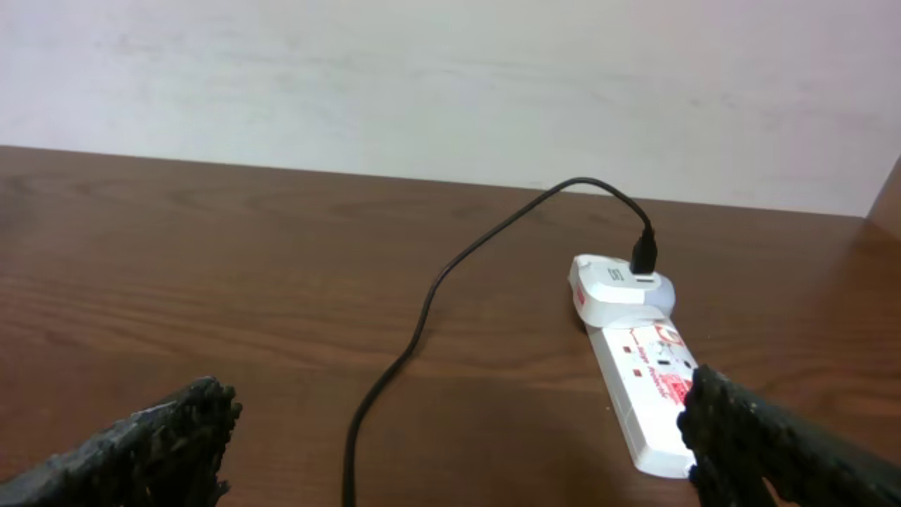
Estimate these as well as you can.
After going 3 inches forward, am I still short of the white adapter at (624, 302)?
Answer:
Yep
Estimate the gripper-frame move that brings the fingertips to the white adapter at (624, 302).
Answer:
4.9 inches right, 3.8 inches down, 8.2 inches forward.
